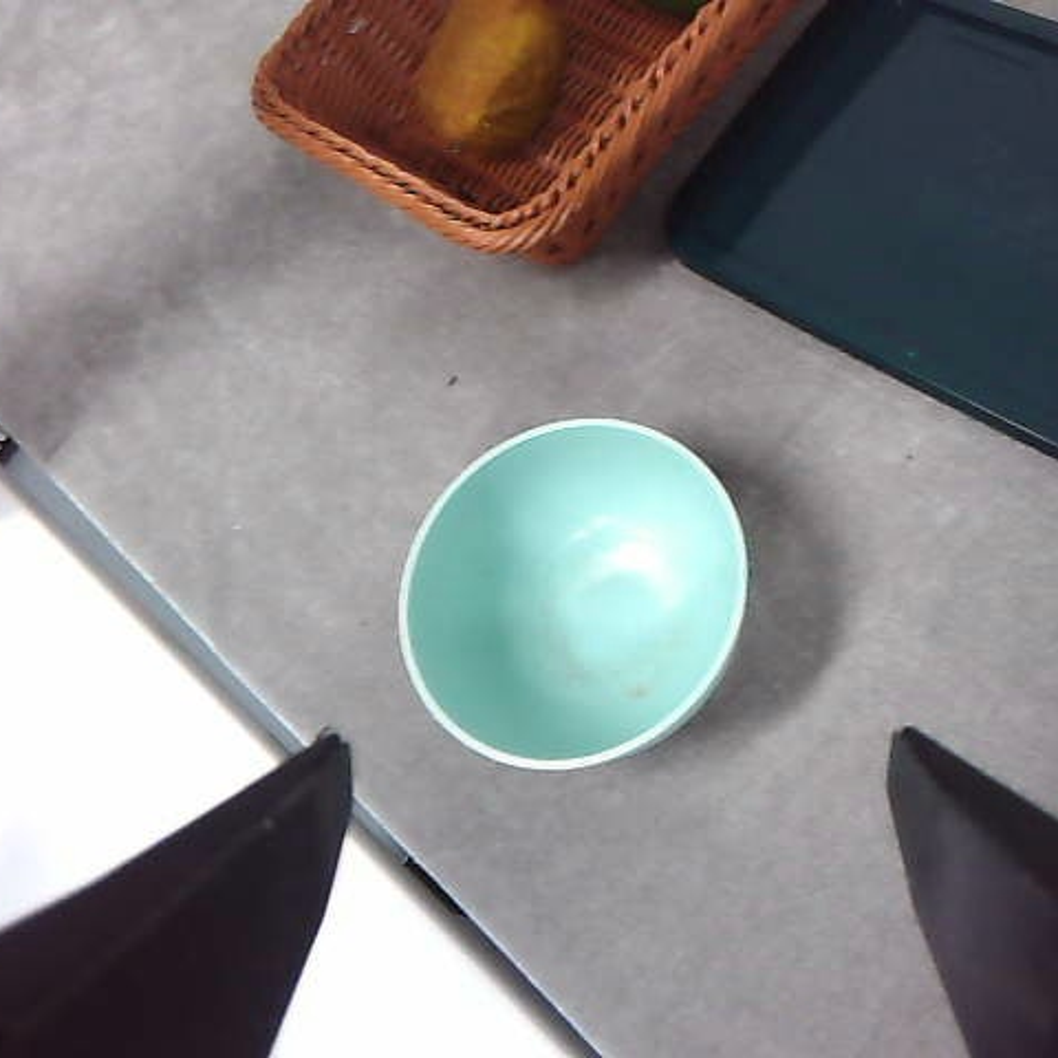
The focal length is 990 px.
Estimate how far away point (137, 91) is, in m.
0.58
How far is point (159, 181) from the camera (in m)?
0.54
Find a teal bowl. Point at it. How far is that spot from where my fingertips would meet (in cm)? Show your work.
Where the fingertips would meet: at (627, 764), depth ≈ 12.3 cm
Teal bowl: at (574, 583), depth ≈ 38.3 cm
Ahead = object depth − fingertip depth = 38.3 − 12.3 = 26.0 cm
Right of the fingertips ≈ -1.8 cm
Down from the fingertips ≈ -0.8 cm
Total distance = √(ahead² + right² + down²) = √(26.0² + (-1.8)² + (-0.8)²) = 26.1 cm
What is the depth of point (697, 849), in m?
0.34
